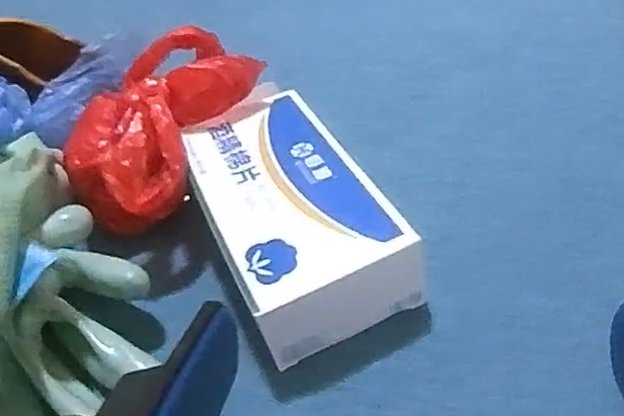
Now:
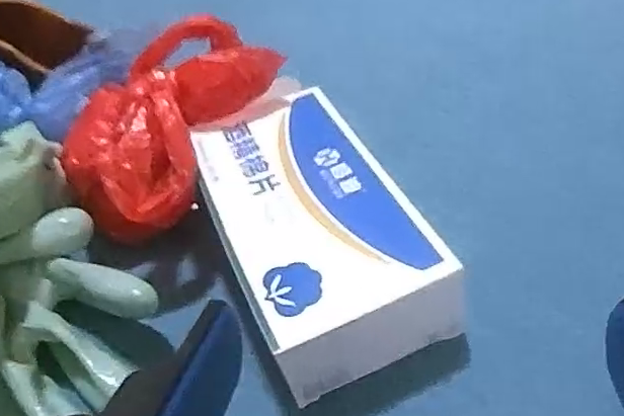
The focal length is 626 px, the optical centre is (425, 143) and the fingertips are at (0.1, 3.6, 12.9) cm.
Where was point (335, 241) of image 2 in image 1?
[309, 220]
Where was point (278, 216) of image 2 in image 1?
[258, 200]
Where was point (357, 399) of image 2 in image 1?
[330, 361]
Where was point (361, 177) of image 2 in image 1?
[331, 166]
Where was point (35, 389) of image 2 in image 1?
[44, 364]
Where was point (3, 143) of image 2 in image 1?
[9, 154]
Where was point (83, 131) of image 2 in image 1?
[83, 135]
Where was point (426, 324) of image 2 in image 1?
[392, 293]
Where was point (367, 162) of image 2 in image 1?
[337, 153]
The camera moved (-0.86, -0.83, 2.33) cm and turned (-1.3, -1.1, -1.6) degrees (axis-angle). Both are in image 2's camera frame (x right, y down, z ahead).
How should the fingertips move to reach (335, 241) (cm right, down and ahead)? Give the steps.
In image 1: (309, 220)
Lens distortion: small
With the camera's turn undone = (309, 220) rotated by (1.3, 1.1, 1.6) degrees = (320, 202)
Shift in y = 202 - 241 = -39 px
Pixels from centre = 202 - 143 = 59 px
Depth = (focal length · move down - pixels from centre · move ahead) / shift = (626 · (-0.83) - 59 · 2.33) / (-39) = (-519.58 - 137.47) / (-39) = -657.05 / (-39) = 16.8 cm
Right of the camera = (x - centre x) · depth / focal length = (335 - 425) · 16.8 / 626 = -2.4 cm
Down from the camera = (y - centre y) · depth / focal length = (241 - 143) · 16.8 / 626 = 2.6 cm
Offset = (right, down, depth) - fingertips = (-2.4, 2.6, 16.8) - (0.1, 3.6, 12.9) = (-2.5, -1.0, 3.9) cm
If I closed now, would that point be between the fingertips? no
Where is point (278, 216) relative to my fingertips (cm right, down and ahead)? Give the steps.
In image 1: (258, 200)
Lens distortion: small
With the camera's turn undone = (258, 200) rotated by (1.3, 1.1, 1.6) degrees = (270, 181)
Shift in y = 181 - 216 = -35 px
Pixels from centre = 181 - 143 = 38 px
Depth = (focal length · move down - pixels from centre · move ahead) / shift = (626 · (-0.83) - 38 · 2.33) / (-35) = (-519.58 - 88.54) / (-35) = -608.12 / (-35) = 17.4 cm
Right of the camera = (x - centre x) · depth / focal length = (278 - 425) · 17.4 / 626 = -4.1 cm
Down from the camera = (y - centre y) · depth / focal length = (216 - 143) · 17.4 / 626 = 2.0 cm
Offset = (right, down, depth) - fingertips = (-4.1, 2.0, 17.4) - (0.1, 3.6, 12.9) = (-4.2, -1.6, 4.5) cm
If I closed now, would that point be between the fingertips? no
